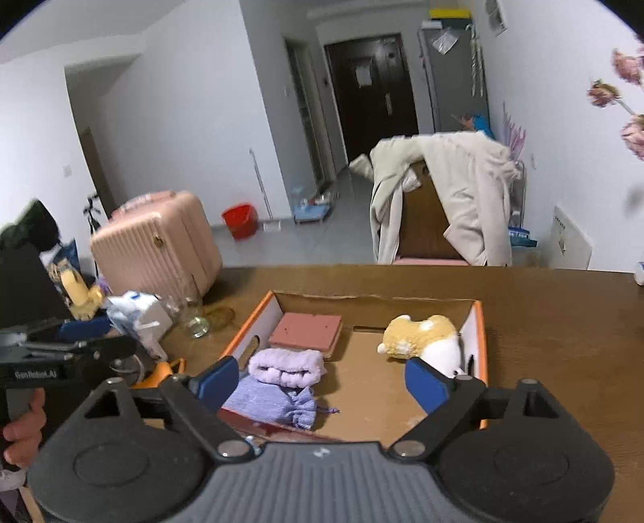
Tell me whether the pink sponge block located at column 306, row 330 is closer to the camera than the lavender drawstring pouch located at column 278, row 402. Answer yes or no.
No
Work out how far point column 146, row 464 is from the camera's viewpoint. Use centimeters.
The camera is 4.4 cm from point column 146, row 464.
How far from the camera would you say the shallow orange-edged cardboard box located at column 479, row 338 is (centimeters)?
32.5 cm from the camera.
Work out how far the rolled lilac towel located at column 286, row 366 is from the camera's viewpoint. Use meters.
Its depth is about 0.381 m.
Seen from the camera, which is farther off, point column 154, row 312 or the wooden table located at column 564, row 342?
point column 154, row 312
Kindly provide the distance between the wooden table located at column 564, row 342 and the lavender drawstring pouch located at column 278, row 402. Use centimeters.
Around 43.4 cm, point to point.
